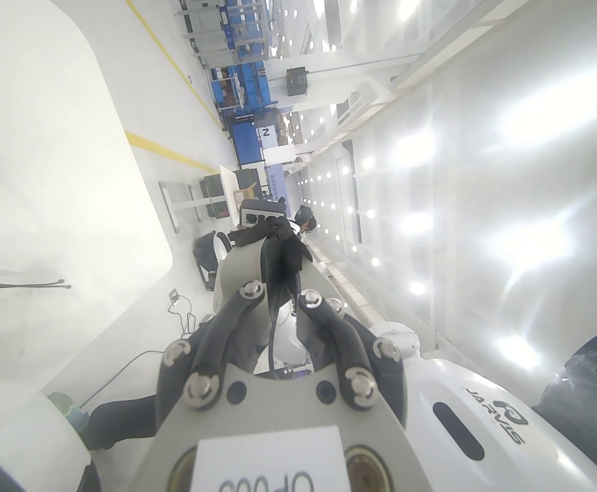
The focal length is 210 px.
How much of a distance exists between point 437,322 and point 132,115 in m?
6.034

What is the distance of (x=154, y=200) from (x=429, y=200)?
4.942 metres

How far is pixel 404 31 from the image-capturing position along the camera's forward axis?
15.121 ft

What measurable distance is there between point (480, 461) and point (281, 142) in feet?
24.718

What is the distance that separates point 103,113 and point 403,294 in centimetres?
605.9

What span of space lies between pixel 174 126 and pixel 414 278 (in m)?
5.484

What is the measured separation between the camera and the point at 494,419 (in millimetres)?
281

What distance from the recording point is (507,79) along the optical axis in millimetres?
3204

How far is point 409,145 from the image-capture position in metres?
4.741

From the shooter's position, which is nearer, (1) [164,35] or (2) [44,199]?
(2) [44,199]

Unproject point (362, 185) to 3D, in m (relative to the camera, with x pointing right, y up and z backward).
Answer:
(2.230, 1.750, -6.140)

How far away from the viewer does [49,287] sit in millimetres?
295

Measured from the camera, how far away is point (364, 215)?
619.2 centimetres

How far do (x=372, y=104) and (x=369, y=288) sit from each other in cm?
500.3

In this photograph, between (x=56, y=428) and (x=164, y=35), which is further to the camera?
(x=164, y=35)

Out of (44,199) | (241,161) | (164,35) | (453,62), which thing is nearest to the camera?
(44,199)

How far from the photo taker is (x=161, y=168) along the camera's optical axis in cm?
206.2

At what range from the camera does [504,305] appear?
342.9 centimetres

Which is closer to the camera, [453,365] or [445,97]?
[453,365]

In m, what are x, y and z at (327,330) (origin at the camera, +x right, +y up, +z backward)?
(0.015, -0.032, -0.078)

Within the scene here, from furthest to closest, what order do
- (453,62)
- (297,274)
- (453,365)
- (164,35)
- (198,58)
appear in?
(198,58)
(453,62)
(164,35)
(453,365)
(297,274)

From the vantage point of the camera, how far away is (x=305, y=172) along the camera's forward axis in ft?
24.652

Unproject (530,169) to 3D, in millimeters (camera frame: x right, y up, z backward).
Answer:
(3529, 1090, -3023)
